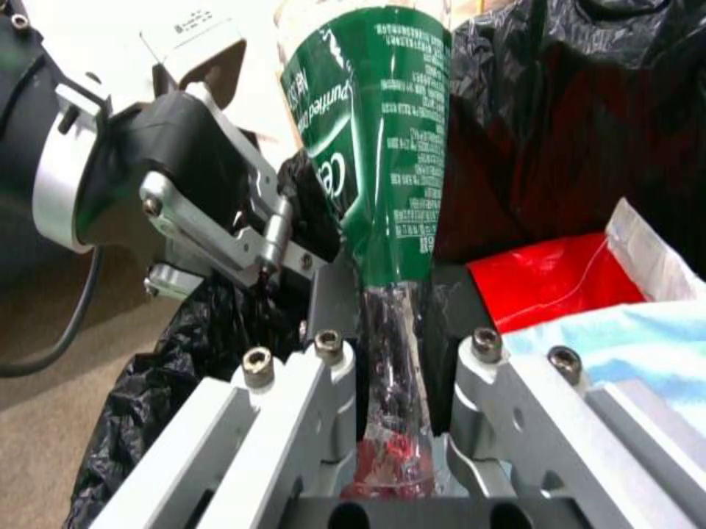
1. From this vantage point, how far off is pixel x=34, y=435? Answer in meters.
about 0.623 m
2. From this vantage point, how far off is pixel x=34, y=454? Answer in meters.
about 0.596 m
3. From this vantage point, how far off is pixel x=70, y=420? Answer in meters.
about 0.627 m
